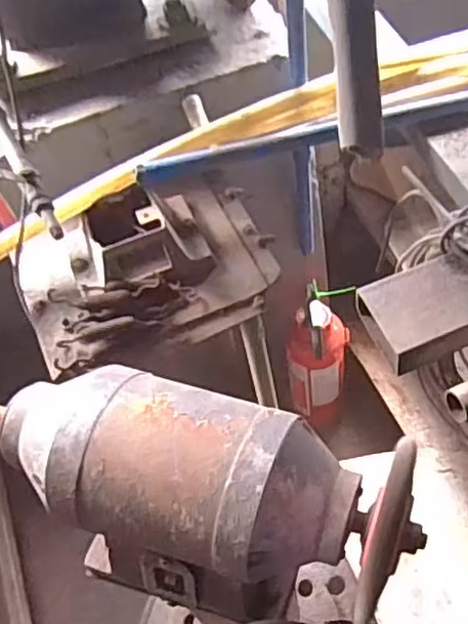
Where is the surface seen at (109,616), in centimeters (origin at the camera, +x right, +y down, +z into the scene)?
(-28.2, 69.9, 150.3)

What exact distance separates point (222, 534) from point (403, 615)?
2.838 ft

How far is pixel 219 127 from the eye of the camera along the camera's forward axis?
97.3cm

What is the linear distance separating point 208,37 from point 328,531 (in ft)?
2.807

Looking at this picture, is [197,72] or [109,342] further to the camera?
[197,72]

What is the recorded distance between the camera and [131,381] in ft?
1.630

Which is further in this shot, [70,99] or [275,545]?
[70,99]

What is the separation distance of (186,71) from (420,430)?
0.899 metres

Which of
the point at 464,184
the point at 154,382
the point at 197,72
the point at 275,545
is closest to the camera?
the point at 275,545

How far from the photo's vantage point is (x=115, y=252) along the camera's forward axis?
905mm

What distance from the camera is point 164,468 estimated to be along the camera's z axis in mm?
445

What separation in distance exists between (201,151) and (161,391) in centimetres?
52.7

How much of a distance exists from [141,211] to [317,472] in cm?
58.0

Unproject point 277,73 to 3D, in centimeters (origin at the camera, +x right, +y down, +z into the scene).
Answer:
(7.1, -35.4, 102.9)

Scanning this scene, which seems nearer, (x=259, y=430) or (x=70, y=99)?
(x=259, y=430)

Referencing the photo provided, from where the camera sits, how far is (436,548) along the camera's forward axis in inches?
47.87

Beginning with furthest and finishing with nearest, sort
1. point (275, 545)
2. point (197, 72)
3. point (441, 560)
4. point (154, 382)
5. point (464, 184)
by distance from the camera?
point (441, 560), point (197, 72), point (464, 184), point (154, 382), point (275, 545)

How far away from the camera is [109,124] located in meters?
1.029

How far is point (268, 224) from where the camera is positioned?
1305 mm

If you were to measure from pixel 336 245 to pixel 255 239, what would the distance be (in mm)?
902

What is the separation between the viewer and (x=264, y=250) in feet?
3.160

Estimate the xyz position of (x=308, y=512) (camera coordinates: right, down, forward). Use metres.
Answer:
(0.051, 0.137, 0.435)

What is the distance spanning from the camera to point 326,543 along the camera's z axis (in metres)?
0.433
